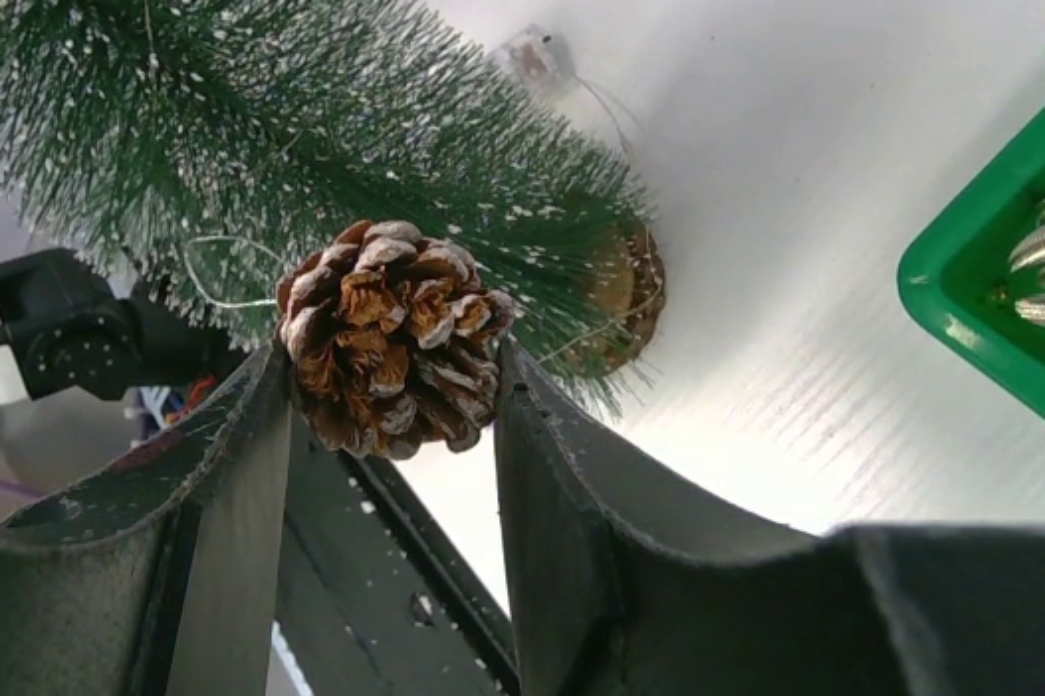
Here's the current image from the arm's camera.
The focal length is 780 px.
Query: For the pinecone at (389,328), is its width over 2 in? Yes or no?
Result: no
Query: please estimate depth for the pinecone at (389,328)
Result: I'd estimate 13.3 cm.
